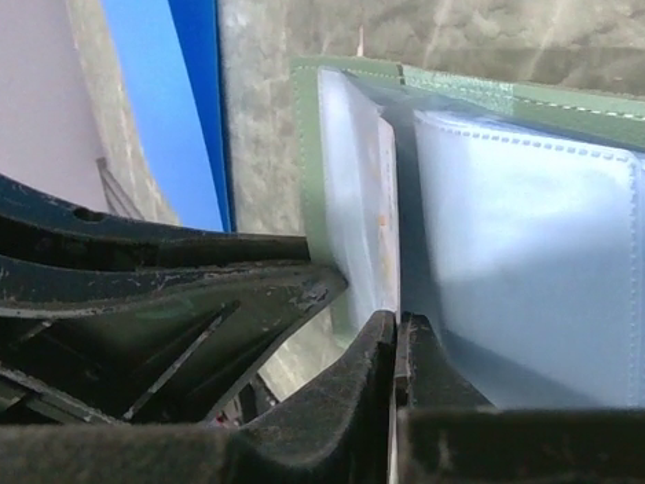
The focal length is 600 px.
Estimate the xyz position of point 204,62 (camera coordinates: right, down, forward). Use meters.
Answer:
(-0.048, -0.076, 0.265)

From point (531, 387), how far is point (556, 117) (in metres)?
0.06

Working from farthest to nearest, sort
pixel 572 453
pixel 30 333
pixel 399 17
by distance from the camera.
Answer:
pixel 30 333 → pixel 399 17 → pixel 572 453

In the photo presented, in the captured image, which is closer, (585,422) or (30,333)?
(585,422)

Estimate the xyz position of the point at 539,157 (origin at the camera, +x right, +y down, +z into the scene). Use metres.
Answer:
(0.041, -0.016, 0.108)

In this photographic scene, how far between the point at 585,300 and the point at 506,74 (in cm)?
4.9

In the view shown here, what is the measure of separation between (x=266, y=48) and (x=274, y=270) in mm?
83

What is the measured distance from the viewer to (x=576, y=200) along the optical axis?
102mm

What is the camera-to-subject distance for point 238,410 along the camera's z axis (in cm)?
39.5

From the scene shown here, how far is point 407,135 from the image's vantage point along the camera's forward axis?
0.15m

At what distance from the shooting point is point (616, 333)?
0.10m

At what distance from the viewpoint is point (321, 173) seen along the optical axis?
0.20 m

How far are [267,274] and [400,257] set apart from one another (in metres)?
0.05

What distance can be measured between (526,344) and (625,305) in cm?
3.0

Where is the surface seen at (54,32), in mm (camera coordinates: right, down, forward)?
(-243, -194, 602)

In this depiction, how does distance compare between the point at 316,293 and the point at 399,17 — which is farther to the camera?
the point at 316,293

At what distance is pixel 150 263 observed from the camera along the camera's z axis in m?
0.20

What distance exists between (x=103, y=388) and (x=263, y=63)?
124 mm

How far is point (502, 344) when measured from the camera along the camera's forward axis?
0.433 feet

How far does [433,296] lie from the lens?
151mm

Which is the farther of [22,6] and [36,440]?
[22,6]

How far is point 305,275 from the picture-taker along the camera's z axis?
7.88 inches

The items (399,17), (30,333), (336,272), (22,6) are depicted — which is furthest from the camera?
(22,6)
